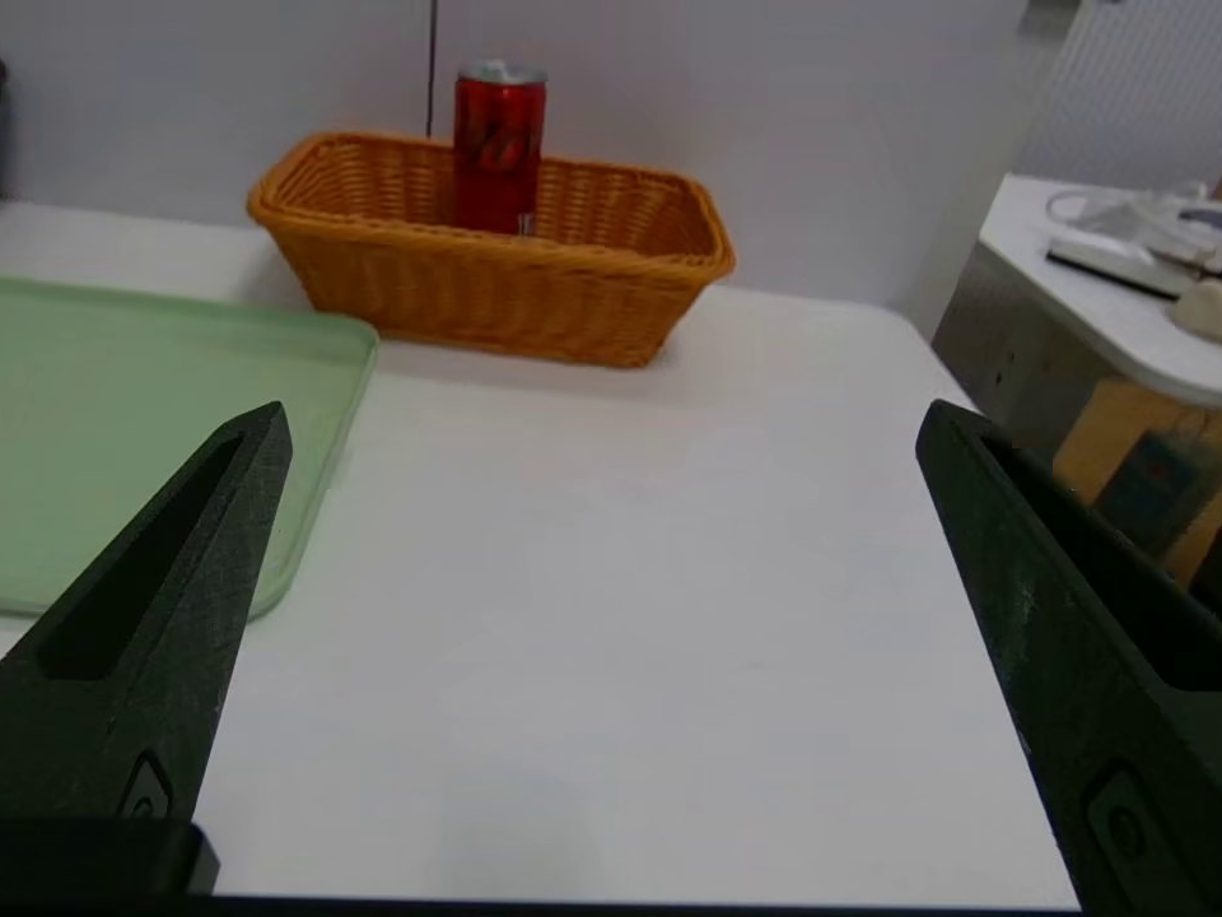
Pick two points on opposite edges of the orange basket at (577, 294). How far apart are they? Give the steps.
Real size ≈ 26.4 cm
Opposite edges: (254, 218), (716, 280)
Size in pixels = sqrt((716 - 254)^2 + (280 - 218)^2) = 466 px
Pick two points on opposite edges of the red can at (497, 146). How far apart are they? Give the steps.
Real size ≈ 5.3 cm
Opposite edges: (454, 143), (539, 150)
Size in pixels = sqrt((539 - 454)^2 + (150 - 143)^2) = 85 px
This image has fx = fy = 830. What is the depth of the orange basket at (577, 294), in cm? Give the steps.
Distance from the camera = focal length * real size / size in pixels = 830 * 26.4 / 466 = 47.0 cm
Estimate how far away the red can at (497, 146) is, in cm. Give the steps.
Distance from the camera = focal length * real size / size in pixels = 830 * 5.3 / 85 = 51.8 cm
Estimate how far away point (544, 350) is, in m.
0.538
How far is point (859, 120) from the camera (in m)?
0.606
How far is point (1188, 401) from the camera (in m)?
0.645
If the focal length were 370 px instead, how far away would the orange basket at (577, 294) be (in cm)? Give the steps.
Distance from the camera = focal length * real size / size in pixels = 370 * 26.4 / 466 = 21.0 cm
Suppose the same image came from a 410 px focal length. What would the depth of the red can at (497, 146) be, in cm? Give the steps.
Distance from the camera = focal length * real size / size in pixels = 410 * 5.3 / 85 = 25.6 cm
